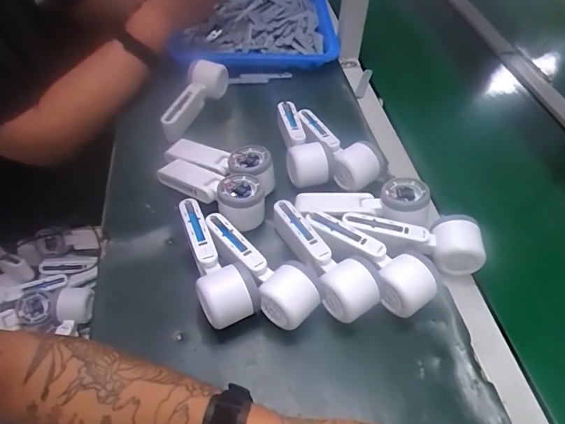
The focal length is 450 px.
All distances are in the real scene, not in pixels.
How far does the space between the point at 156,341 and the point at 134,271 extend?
82 millimetres

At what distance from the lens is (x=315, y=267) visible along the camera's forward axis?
498mm

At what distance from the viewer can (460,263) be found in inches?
20.25

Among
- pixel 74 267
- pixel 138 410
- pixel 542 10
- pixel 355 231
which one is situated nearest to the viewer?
pixel 138 410

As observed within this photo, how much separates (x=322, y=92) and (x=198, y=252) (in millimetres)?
440

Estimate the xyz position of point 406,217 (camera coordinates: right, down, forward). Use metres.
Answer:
(0.151, 0.007, 0.544)

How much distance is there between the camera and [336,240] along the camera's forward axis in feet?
1.70

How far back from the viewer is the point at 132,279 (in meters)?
0.51

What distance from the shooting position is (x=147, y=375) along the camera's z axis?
1.262 feet

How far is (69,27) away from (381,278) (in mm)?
803

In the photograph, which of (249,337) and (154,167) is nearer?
(249,337)

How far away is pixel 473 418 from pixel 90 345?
36.6 cm

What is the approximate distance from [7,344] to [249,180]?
1.006 ft

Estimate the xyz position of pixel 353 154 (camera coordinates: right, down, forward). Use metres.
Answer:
(0.096, -0.078, 0.602)

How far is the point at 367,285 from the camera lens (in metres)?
0.48

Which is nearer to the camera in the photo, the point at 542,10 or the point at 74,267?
the point at 74,267

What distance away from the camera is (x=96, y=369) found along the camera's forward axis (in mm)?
379

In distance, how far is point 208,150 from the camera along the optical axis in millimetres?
630

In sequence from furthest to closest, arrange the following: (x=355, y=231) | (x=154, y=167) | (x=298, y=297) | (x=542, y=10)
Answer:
(x=542, y=10) > (x=154, y=167) > (x=355, y=231) > (x=298, y=297)

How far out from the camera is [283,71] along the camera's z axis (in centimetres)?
78.6

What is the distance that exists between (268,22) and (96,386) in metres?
0.69

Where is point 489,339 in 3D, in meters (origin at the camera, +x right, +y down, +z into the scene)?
(0.225, 0.139, 0.487)

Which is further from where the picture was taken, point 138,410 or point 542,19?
point 542,19
